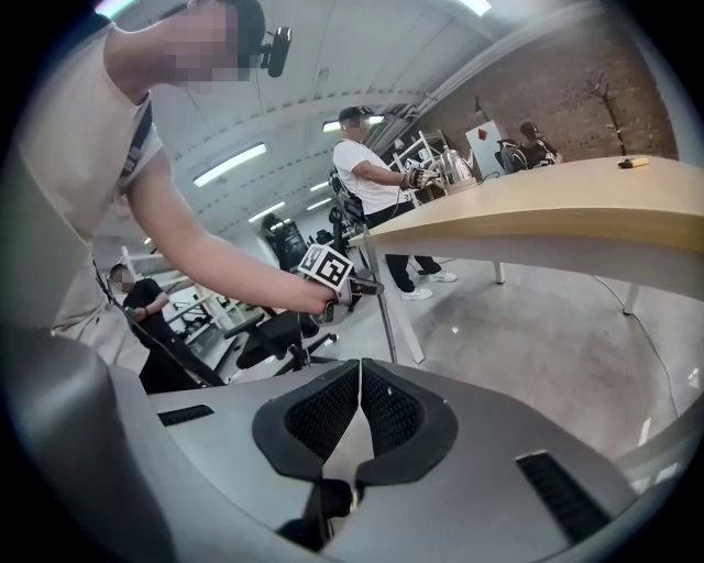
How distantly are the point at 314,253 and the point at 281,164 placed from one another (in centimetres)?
324.3

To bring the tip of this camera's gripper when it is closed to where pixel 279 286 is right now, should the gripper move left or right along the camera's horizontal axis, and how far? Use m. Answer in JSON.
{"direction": "left", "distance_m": 0.131}

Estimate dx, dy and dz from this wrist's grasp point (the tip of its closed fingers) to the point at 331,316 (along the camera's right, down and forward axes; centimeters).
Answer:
(-4.6, 2.3, 23.0)

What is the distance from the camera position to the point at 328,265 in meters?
0.304

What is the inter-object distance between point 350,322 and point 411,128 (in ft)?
12.702

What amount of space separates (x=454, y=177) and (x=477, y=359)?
0.852 meters

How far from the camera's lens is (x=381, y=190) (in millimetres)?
1023

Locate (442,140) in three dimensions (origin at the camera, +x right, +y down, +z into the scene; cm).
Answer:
(158.4, -258.7, 234.0)

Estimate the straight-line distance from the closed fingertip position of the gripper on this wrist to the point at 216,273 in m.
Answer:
0.267

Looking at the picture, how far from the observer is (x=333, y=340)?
1397 mm

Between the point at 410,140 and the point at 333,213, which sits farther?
the point at 410,140

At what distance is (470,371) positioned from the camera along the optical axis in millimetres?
619

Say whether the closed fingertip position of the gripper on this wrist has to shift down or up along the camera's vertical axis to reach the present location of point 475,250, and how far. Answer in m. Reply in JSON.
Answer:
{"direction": "up", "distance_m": 0.087}

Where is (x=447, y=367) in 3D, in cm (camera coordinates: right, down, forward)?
(44.6, 43.9, 71.1)

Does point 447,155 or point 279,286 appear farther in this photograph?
point 447,155

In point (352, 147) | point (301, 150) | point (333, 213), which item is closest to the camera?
point (352, 147)

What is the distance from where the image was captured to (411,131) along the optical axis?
2.668 meters

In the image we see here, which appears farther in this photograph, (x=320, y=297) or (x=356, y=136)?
(x=356, y=136)

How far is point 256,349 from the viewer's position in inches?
30.68

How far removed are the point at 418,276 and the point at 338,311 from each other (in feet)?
5.237

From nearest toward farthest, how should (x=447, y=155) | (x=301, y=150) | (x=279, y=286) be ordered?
1. (x=279, y=286)
2. (x=447, y=155)
3. (x=301, y=150)

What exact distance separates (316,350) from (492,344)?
1308 millimetres

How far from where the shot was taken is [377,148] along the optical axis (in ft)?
10.752

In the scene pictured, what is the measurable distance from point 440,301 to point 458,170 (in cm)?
91.4

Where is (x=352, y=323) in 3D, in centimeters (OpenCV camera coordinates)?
(-4.4, 42.1, 154.7)

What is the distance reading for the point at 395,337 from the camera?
110.9 cm

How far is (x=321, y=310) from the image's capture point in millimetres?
327
